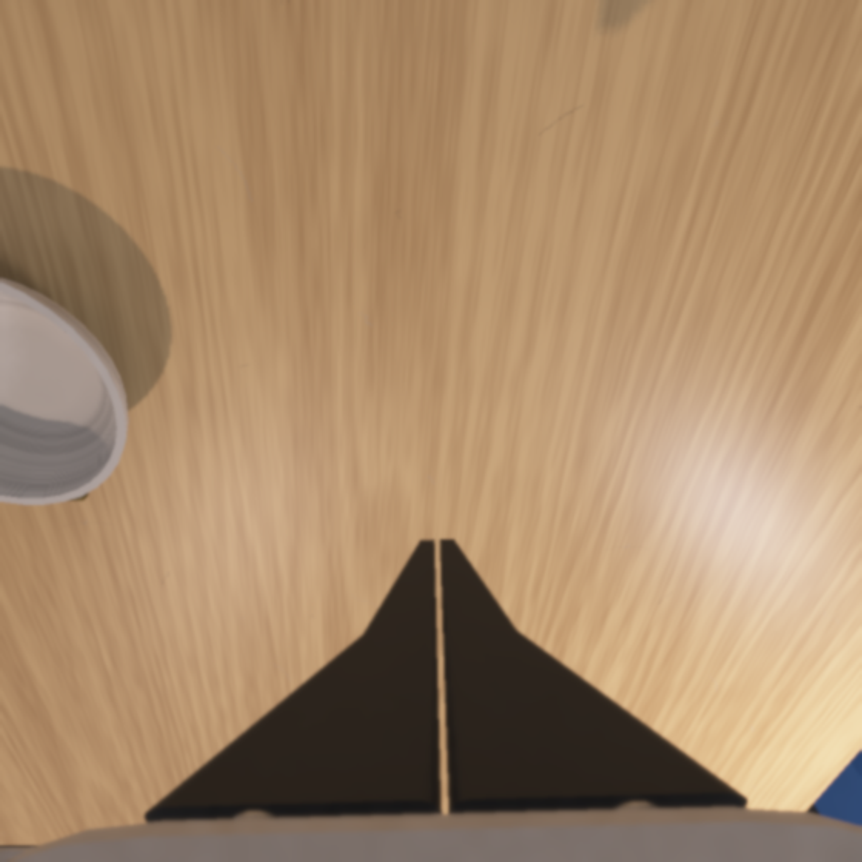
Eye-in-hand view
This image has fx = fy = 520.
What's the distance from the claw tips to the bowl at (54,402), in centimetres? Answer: 18.0
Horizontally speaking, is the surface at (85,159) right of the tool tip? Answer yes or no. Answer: No.
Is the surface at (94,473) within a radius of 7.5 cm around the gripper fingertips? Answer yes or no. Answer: No.
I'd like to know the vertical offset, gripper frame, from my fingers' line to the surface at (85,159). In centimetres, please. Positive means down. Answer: -6.2
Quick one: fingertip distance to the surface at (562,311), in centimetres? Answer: 12.3
